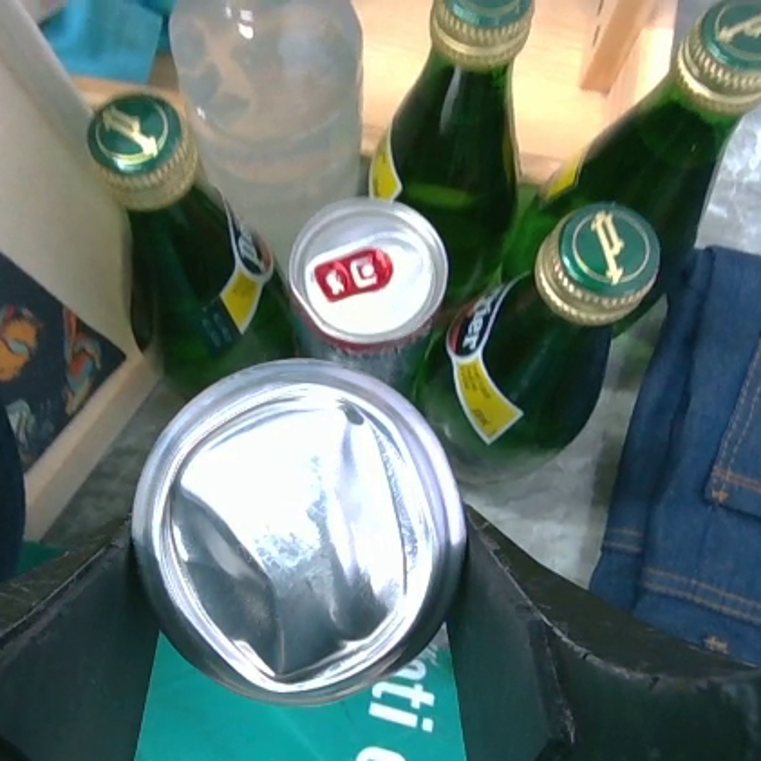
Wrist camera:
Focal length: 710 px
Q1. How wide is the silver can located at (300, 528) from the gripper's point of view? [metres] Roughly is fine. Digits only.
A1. 0.05

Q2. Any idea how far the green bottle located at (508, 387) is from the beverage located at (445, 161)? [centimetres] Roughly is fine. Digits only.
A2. 8

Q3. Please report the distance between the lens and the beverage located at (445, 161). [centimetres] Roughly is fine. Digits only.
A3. 25

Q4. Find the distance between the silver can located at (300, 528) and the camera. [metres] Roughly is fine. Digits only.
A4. 0.11

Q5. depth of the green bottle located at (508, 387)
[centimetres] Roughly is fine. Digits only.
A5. 23

